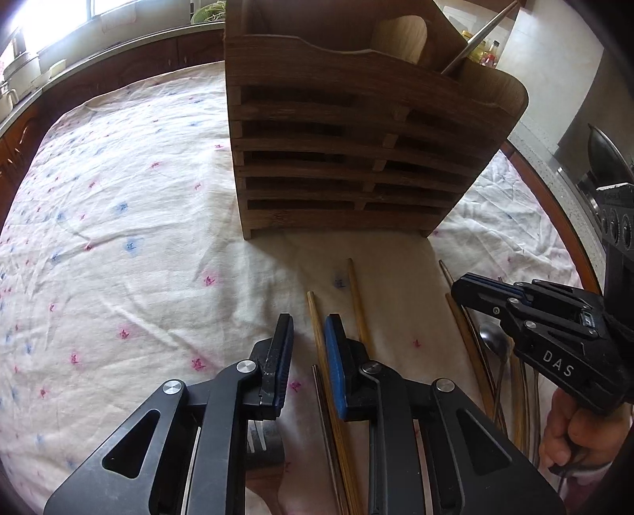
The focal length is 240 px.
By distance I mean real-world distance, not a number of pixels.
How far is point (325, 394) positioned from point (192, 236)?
0.396 ft

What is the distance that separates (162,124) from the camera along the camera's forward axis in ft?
0.67

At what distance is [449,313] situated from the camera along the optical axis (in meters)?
0.14

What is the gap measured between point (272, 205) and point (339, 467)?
144mm

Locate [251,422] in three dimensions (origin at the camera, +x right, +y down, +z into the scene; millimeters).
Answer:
(-25, 75, 93)

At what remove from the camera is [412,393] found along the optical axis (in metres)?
0.07

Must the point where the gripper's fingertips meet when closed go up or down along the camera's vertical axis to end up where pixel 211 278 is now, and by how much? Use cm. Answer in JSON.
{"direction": "up", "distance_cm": 2.4}

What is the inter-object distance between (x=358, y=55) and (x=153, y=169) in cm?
18.3

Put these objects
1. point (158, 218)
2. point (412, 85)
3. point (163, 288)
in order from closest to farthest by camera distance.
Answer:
point (412, 85) < point (163, 288) < point (158, 218)

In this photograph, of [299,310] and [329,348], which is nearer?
[329,348]

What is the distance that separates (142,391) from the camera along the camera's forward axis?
9.3cm

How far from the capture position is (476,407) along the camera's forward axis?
0.05 meters

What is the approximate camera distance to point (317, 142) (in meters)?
0.10

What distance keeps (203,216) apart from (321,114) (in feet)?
0.34

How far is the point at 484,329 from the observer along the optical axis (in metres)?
0.14

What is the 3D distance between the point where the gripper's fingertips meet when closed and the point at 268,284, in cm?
2.9

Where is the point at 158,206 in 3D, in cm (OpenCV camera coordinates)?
(-10.6, -3.9, 15.1)

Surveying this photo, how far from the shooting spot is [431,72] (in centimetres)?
6.5

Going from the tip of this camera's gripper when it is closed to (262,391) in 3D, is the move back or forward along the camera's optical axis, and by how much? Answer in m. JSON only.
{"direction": "back", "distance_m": 0.063}

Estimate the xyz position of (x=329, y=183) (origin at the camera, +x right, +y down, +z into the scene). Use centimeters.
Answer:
(1.2, -3.9, 12.1)

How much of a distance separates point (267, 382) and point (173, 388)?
3.1 cm

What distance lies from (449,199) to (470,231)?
0.256 feet

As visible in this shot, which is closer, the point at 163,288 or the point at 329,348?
the point at 329,348

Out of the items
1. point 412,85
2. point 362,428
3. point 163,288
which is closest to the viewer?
point 412,85

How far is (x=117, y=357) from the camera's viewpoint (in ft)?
0.32

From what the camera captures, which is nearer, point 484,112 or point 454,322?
point 484,112

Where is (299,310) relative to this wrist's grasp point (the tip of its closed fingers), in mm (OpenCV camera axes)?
(-3, -7, 0)
